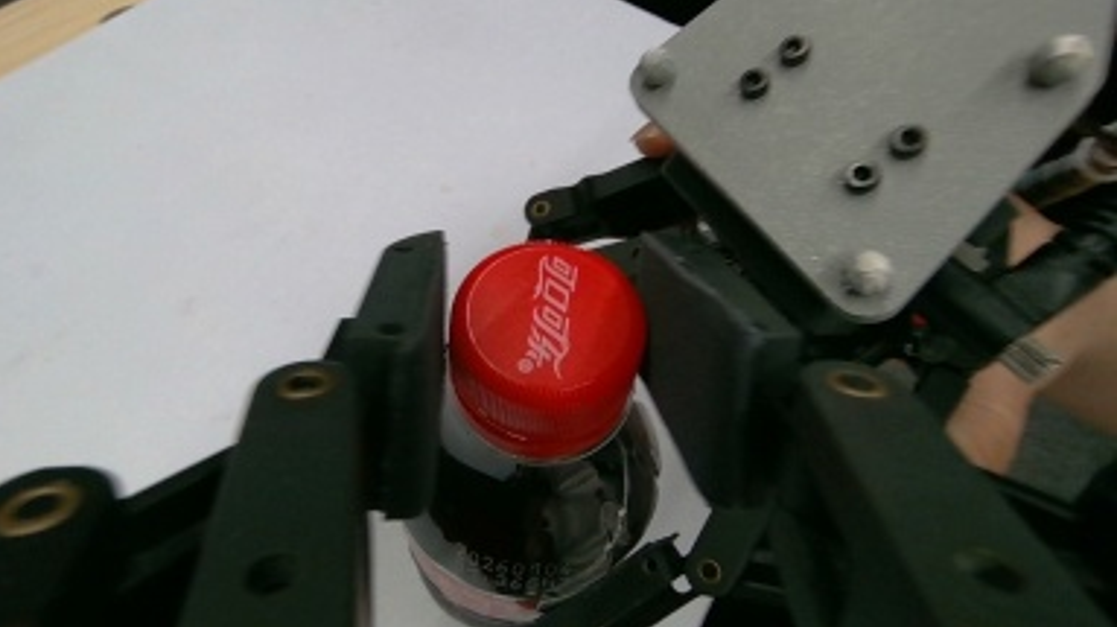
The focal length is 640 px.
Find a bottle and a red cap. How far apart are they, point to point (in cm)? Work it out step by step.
Bottle: pixel (538, 511), depth ≈ 12.6 cm
Red cap: pixel (546, 313), depth ≈ 9.4 cm
Gap across the image ≈ 4.1 cm
Depth gap = 12.6 - 9.4 = 3.2 cm
Total distance = √(gap across the image² + depth gap²) = √(4.1² + 3.2²) = 5.2 cm
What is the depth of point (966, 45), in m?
0.094
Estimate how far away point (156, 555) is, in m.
0.065
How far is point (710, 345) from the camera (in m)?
0.082
